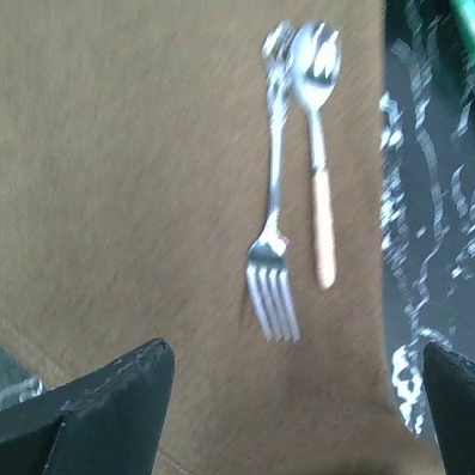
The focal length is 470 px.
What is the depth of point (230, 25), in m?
0.287
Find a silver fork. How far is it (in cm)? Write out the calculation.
Location: (266, 266)
Edge pixels: (268, 35), (274, 339)
Size in pixels = √((274 - 268)² + (339 - 35)²) = 304 px
True size ≈ 19.6 cm
Depth = focal length · true size / size in pixels = 470 · 19.6 / 304 = 30.3 cm
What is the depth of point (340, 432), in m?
0.312
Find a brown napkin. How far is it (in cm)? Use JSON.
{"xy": [96, 150], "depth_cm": 24.4}
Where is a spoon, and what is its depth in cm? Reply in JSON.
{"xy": [317, 53], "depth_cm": 31.7}
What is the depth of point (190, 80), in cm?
27.2
